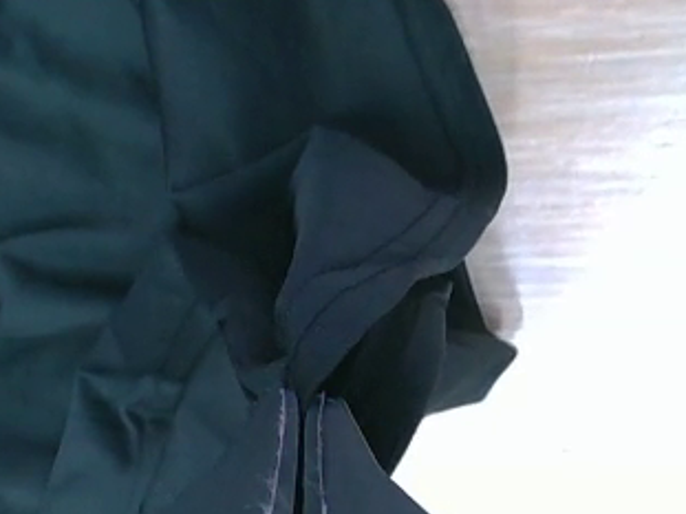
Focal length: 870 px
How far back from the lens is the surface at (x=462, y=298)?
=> 0.313 meters
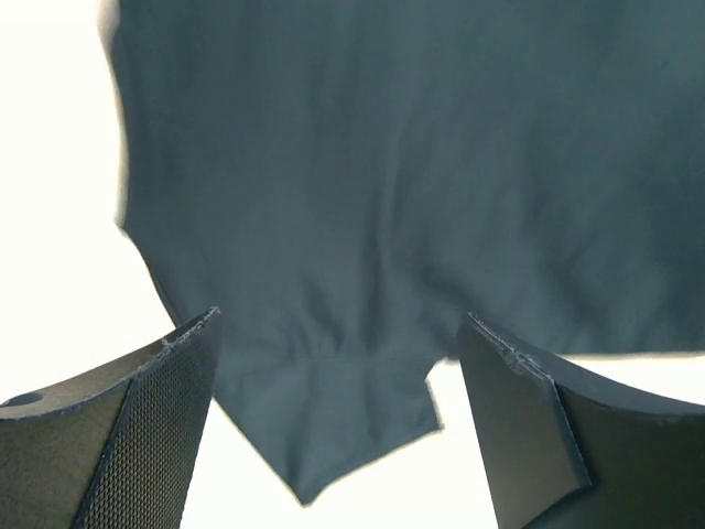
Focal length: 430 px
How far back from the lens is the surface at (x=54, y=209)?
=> 0.282 meters
